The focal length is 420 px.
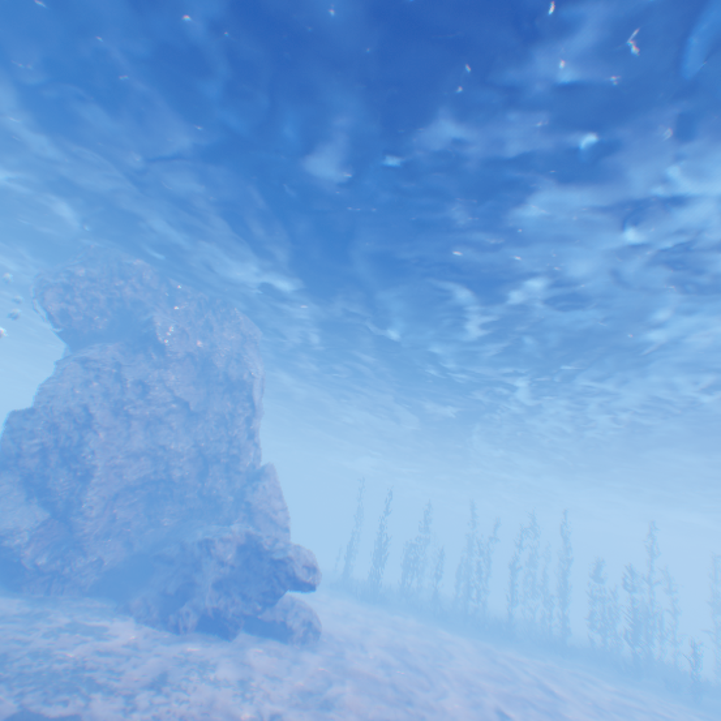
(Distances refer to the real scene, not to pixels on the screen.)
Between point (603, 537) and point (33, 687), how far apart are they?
3395 inches

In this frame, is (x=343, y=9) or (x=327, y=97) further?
(x=327, y=97)

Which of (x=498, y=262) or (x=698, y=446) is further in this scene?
(x=698, y=446)

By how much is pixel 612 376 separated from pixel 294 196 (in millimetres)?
15858

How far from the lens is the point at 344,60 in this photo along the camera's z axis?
346 inches

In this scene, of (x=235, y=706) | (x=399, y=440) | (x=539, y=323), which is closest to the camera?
(x=235, y=706)

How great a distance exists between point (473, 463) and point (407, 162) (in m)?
36.1

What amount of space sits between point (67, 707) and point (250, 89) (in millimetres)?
13034

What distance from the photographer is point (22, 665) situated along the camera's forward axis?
8702mm

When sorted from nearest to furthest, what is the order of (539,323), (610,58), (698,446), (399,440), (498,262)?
(610,58), (498,262), (539,323), (698,446), (399,440)

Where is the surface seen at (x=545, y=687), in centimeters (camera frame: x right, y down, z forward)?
(724, 1274, 1629)

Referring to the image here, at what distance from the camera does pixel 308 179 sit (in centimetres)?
1210

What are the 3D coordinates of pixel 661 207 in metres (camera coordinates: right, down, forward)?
(7.57, -3.84, 10.23)

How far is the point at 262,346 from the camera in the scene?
25.2m

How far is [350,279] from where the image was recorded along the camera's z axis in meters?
16.4

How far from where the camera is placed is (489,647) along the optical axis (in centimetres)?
2185

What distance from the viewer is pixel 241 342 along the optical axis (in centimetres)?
2120

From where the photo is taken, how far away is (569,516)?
198 ft

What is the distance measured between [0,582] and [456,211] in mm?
18370

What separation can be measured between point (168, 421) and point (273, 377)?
13.1m

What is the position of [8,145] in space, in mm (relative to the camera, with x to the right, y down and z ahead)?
(-11450, -7024, 13777)

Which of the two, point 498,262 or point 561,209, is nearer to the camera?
point 561,209

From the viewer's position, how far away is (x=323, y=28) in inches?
327
